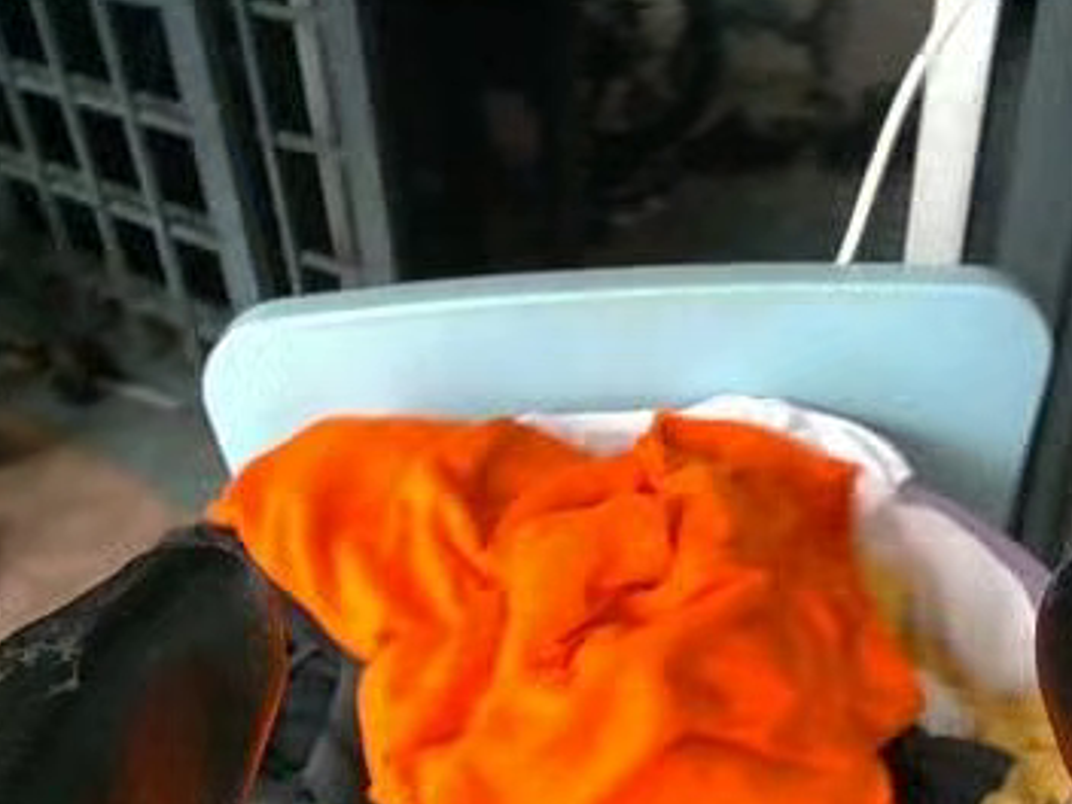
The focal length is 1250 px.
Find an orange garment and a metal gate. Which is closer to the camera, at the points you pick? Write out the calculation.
Orange garment: at (634, 680), depth: about 31.8 cm
Metal gate: at (135, 98), depth: about 142.1 cm
Compare the depths: 31.8 < 142.1
Answer: orange garment
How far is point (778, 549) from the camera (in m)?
0.382
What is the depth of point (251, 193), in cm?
138.4
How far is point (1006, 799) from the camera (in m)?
0.390
